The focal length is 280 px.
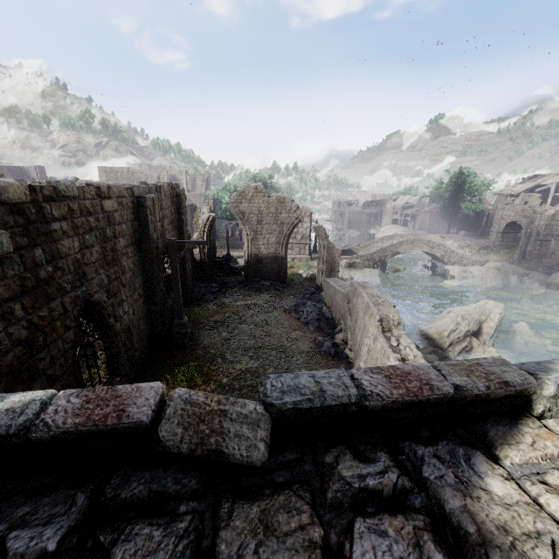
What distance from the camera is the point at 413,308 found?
25125 millimetres

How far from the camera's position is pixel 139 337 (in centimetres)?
1053

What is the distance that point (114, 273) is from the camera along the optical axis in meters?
8.73

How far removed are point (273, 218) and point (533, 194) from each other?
1884 inches

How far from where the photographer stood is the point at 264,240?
21.5 metres

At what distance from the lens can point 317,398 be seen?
1.52 m

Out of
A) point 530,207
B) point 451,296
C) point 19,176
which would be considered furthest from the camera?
point 19,176

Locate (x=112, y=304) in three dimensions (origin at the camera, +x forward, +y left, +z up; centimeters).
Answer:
(848, 508, -76)

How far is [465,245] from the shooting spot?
147 feet

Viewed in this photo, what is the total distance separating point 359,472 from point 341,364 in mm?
10194

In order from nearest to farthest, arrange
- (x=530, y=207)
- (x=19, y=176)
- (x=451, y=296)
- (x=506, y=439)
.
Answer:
(x=506, y=439)
(x=451, y=296)
(x=530, y=207)
(x=19, y=176)

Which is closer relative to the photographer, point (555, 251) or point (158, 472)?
point (158, 472)

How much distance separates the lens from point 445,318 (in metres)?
17.1

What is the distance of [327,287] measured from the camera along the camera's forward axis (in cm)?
1784

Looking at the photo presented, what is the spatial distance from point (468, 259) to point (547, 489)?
138 ft

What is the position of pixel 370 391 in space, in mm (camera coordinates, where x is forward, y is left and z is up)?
(1586, -518, -637)

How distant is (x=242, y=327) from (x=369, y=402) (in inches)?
521

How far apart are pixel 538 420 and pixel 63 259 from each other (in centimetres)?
817

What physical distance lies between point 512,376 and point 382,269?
36529 millimetres

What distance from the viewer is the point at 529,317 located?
2397 cm

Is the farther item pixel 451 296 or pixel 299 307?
pixel 451 296

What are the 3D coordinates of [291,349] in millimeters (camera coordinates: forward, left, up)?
(12234, -516, -3078)

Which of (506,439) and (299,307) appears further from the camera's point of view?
(299,307)
